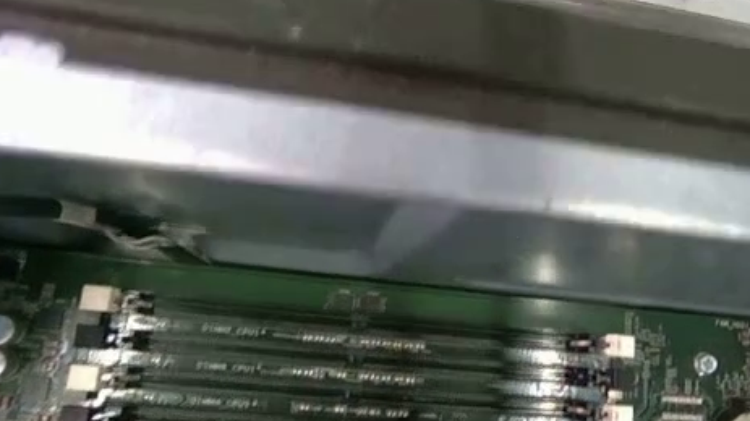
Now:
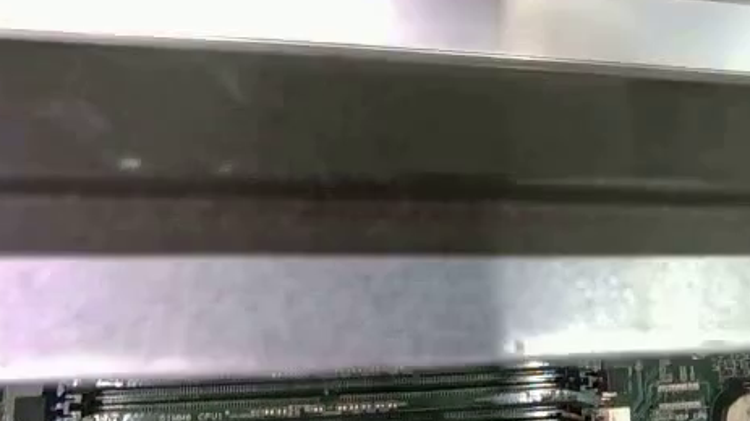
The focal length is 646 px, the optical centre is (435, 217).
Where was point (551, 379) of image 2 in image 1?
[561, 374]
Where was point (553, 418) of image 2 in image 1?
[559, 411]
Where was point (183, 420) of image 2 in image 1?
[219, 368]
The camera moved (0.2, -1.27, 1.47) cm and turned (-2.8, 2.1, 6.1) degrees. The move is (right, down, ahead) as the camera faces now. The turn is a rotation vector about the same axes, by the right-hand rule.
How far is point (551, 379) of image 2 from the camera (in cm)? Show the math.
Same point in image 1: (561, 374)
Lens distortion: small
Without the rotation = (561, 374) rotated by (2.8, -2.1, -6.1) degrees = (549, 327)
Disparity in y = 327 - 379 = -52 px
Pixels from centre = 327 - 217 = 110 px
Depth = (focal length * move down - pixels from centre * move ahead) / disparity = (646 * (-1.27) - 110 * 1.47) / (-52) = (-820.42 - 161.7) / (-52) = -982.12 / (-52) = 18.9 cm
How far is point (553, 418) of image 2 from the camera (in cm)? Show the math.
Same point in image 1: (559, 411)
Lens distortion: small
Without the rotation = (559, 411) rotated by (2.8, -2.1, -6.1) degrees = (551, 363)
Disparity in y = 363 - 418 = -55 px
Pixels from centre = 363 - 217 = 146 px
Depth = (focal length * move down - pixels from centre * move ahead) / disparity = (646 * (-1.27) - 146 * 1.47) / (-55) = (-820.42 - 214.62) / (-55) = -1035.04 / (-55) = 18.8 cm
